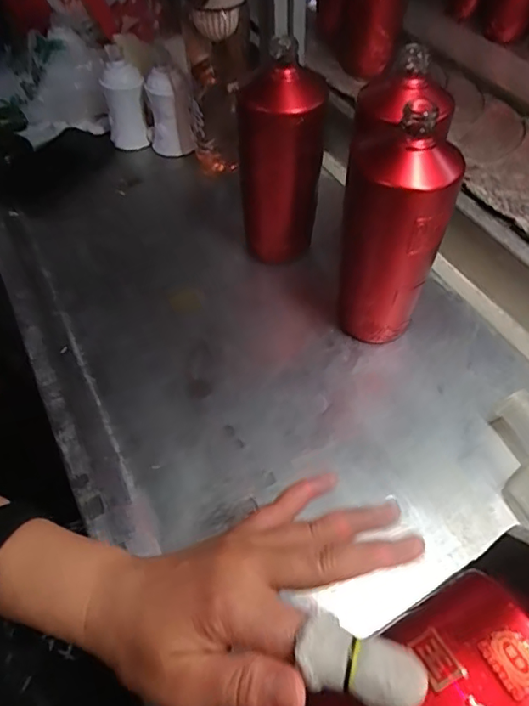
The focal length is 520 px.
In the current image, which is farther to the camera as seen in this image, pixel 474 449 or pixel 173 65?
pixel 173 65

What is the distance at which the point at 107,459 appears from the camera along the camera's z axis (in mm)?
431

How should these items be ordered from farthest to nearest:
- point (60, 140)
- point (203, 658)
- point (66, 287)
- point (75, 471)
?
point (60, 140) > point (66, 287) > point (75, 471) > point (203, 658)

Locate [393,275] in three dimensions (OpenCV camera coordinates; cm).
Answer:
(10.8, -6.5, 43.4)

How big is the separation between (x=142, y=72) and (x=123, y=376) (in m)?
0.46

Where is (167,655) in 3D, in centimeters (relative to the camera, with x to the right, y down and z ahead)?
(-4.4, 13.8, 23.7)

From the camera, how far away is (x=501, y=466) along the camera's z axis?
0.43 meters

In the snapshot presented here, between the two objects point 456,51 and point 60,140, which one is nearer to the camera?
point 60,140

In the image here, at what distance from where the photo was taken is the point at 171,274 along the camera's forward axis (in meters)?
0.56

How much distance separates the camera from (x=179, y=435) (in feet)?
1.45

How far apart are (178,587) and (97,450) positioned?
20.5cm

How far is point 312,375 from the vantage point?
488mm

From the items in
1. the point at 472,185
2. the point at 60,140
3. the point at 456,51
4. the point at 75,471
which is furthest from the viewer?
the point at 456,51

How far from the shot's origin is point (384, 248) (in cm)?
42.5

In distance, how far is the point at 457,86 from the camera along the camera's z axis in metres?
0.77

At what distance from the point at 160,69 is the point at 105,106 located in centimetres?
11.3

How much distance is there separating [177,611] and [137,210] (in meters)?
0.53

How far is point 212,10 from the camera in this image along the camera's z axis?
556 millimetres

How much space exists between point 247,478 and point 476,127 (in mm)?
608

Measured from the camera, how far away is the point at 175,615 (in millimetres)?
245

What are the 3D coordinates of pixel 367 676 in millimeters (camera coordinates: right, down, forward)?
(43, 136, 217)

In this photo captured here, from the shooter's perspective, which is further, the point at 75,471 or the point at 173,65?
the point at 173,65

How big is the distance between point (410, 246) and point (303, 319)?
5.87 inches
